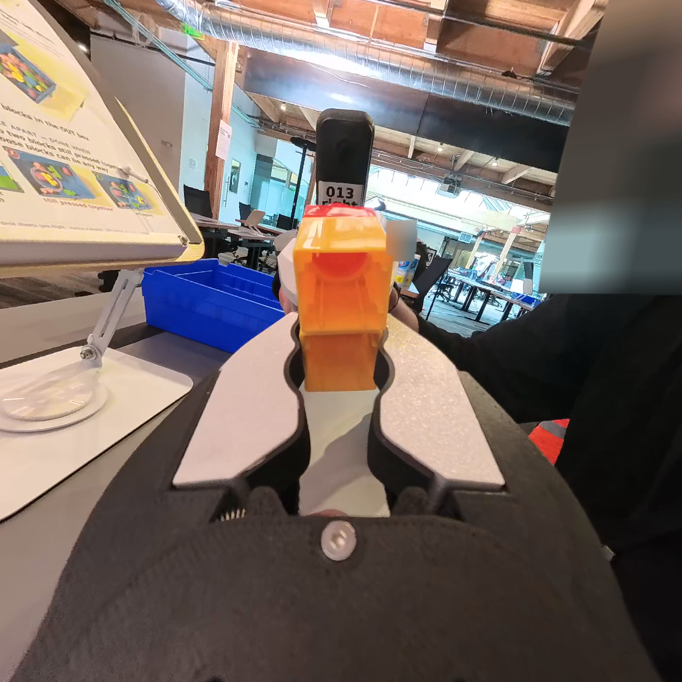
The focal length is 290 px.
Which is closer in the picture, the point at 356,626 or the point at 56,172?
the point at 356,626

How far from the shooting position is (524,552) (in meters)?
0.05

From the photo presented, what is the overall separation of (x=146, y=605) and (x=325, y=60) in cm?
443.7

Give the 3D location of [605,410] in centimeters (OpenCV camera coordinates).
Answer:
(26.2, 6.9, 28.3)

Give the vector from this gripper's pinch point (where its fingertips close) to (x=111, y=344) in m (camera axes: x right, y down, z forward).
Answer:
(-0.326, 0.014, 0.264)

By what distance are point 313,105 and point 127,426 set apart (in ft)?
15.81

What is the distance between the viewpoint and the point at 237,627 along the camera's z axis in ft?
0.13

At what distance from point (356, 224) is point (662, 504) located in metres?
0.31

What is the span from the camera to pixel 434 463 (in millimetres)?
65

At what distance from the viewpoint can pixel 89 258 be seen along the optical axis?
22.3 centimetres

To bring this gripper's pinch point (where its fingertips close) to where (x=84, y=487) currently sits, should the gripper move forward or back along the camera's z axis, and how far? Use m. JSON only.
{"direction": "forward", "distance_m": 0.078}

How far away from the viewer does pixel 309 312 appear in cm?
10.6

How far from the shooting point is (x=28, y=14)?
27.9cm

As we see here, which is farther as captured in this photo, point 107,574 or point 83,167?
point 83,167

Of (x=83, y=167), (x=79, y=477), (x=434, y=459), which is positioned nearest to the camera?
(x=434, y=459)

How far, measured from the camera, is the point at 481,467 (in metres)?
0.07

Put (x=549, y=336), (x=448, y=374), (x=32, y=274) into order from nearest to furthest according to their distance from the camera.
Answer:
(x=448, y=374), (x=32, y=274), (x=549, y=336)

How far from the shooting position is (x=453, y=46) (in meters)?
3.18

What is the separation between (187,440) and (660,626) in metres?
0.33

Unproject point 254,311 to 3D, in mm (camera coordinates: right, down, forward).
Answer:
(-129, -44, 427)

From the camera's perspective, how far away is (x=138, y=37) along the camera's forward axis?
4390 millimetres

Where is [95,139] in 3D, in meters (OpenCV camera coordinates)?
(-0.241, -0.198, 0.280)

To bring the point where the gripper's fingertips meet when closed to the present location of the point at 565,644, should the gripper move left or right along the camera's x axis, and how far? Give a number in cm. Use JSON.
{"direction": "right", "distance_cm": 3.1}

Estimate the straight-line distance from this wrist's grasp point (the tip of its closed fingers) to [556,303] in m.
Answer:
0.37

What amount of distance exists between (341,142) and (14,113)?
251mm

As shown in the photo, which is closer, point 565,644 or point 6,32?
point 565,644

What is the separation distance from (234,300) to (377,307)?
36.6 cm
